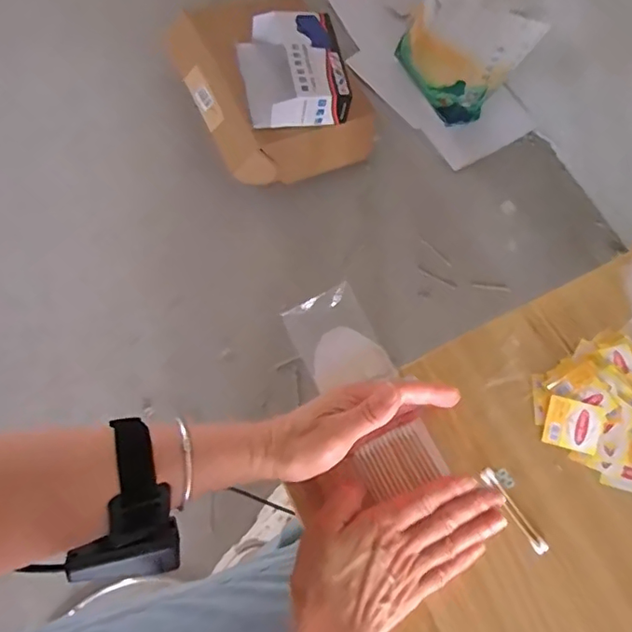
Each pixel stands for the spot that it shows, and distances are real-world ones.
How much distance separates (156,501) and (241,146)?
947mm

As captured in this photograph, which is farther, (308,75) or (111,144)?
(111,144)

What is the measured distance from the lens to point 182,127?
1.76 meters

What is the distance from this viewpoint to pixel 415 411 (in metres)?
0.44

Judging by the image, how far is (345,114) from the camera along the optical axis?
3.762 ft

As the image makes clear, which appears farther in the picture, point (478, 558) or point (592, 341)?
point (592, 341)

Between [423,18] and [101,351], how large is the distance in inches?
40.59

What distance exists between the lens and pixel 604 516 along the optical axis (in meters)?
0.43

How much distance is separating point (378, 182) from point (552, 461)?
0.86 metres

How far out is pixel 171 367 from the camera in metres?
1.15

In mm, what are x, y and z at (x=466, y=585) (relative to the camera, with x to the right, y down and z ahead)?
(115, 205, 411)

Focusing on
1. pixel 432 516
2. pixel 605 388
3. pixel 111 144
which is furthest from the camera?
pixel 111 144

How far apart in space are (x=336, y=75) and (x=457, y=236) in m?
0.43

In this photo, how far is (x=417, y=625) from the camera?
40.4cm

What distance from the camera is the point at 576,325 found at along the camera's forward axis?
18.44 inches

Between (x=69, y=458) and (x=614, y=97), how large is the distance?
1.18 m

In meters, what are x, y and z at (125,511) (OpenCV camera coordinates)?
(-0.115, 0.118, 0.339)

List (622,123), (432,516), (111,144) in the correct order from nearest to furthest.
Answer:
1. (432,516)
2. (622,123)
3. (111,144)

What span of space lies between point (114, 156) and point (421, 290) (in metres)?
1.28

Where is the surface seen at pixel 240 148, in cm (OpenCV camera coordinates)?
(-16.3, -36.6, 115.4)

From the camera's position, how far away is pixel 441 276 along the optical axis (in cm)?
112.3

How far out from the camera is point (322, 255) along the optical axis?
1159 millimetres

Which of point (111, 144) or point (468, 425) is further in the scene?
point (111, 144)
